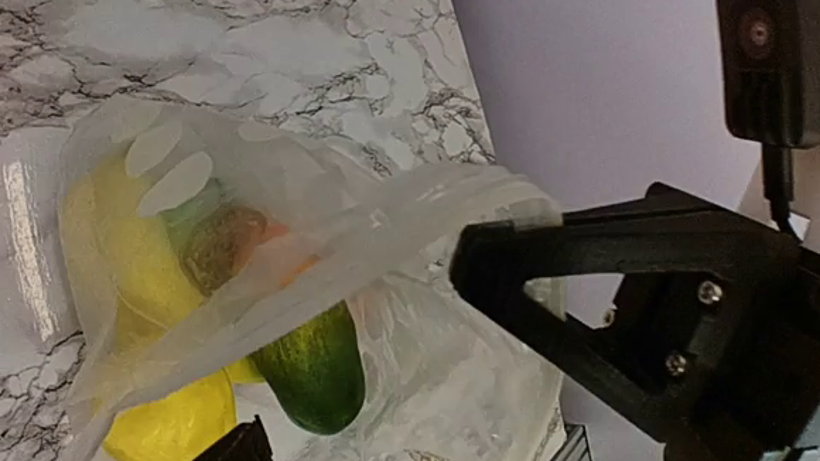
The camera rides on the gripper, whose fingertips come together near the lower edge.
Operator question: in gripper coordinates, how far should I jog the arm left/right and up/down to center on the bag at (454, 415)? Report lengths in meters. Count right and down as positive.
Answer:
-0.009, 0.297
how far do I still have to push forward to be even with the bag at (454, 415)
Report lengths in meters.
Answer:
0.263
